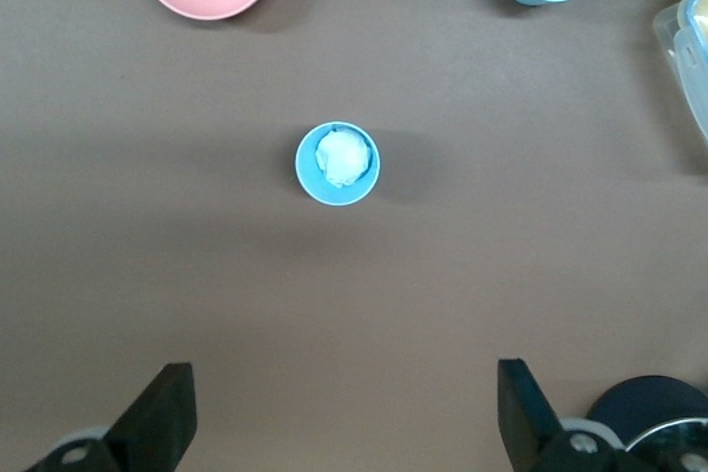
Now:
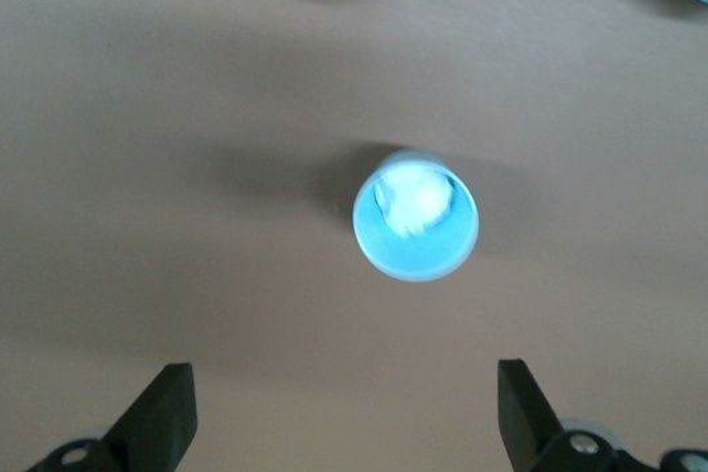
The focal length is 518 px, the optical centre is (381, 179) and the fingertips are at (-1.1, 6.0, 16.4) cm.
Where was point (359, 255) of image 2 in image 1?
[313, 212]
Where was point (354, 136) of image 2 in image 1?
[299, 123]
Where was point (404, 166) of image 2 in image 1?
[333, 133]
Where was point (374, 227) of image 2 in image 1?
[318, 183]
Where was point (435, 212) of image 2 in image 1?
[358, 167]
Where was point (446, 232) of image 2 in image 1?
[367, 180]
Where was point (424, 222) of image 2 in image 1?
[352, 175]
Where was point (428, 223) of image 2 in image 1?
[355, 175]
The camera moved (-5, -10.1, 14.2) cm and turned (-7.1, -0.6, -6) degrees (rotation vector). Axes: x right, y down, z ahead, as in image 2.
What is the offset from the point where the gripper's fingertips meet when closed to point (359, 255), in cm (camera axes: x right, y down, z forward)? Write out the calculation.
In image 1: (313, 212)
Lens distortion: small
Without the rotation = (313, 212) rotated by (7.1, 0.6, 6) degrees = (319, 141)
Disparity in y = 141 - 255 = -114 px
Pixels from centre = 141 - 179 = -38 px
Depth = (focal length × move down - pixels from centre × move ahead) / disparity = (518 × (-10.1) - (-38) × 14.2) / (-114) = (-5231.8 - (-539.6)) / (-114) = -4692.2 / (-114) = 41.2 cm
Right of the camera = (x - centre x) × depth / focal length = (359 - 381) × 41.2 / 518 = -1.7 cm
Down from the camera = (y - centre y) × depth / focal length = (255 - 179) × 41.2 / 518 = 6.0 cm
Offset = (right, down, depth) - fingertips = (-1.7, 6.0, 41.2) - (-1.1, 6.0, 16.4) = (-0.6, 0.0, 24.8) cm
If I closed now, would that point be between the fingertips? no
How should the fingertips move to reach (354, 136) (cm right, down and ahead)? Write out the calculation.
In image 1: (299, 123)
Lens distortion: small
Without the rotation = (299, 123) rotated by (7.1, 0.6, 6) degrees = (313, 49)
Disparity in y = 49 - 136 = -87 px
Pixels from centre = 49 - 179 = -130 px
Depth = (focal length × move down - pixels from centre × move ahead) / disparity = (518 × (-10.1) - (-130) × 14.2) / (-87) = (-5231.8 - (-1846)) / (-87) = -3385.8 / (-87) = 38.9 cm
Right of the camera = (x - centre x) × depth / focal length = (354 - 381) × 38.9 / 518 = -2.0 cm
Down from the camera = (y - centre y) × depth / focal length = (136 - 179) × 38.9 / 518 = -3.2 cm
Offset = (right, down, depth) - fingertips = (-2.0, -3.2, 38.9) - (-1.1, 6.0, 16.4) = (-0.9, -9.2, 22.5) cm
If I closed now, would that point be between the fingertips? no
